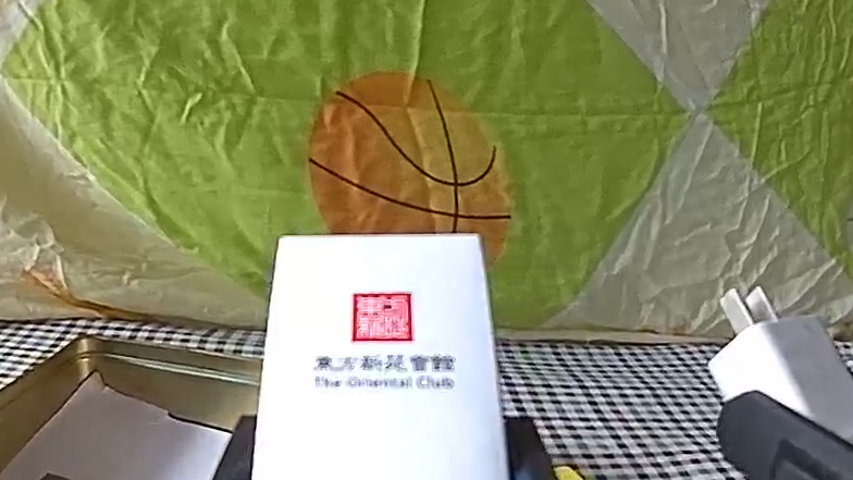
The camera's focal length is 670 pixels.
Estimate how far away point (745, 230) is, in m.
0.530
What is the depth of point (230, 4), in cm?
41.8
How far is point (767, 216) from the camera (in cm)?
53.1
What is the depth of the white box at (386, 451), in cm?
10.6
